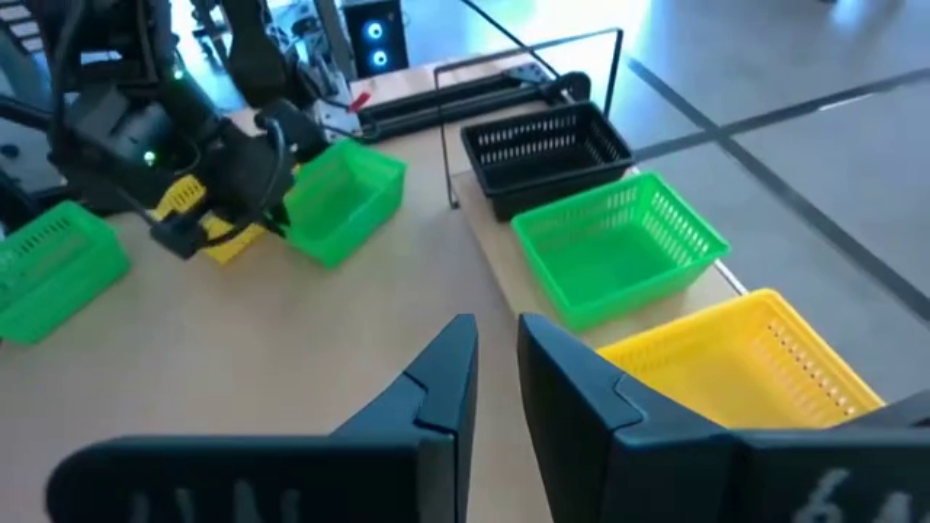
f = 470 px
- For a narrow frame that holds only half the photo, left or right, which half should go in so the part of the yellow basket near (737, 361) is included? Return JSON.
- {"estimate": "right"}
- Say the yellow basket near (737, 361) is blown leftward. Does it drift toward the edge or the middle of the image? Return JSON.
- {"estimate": "the middle"}
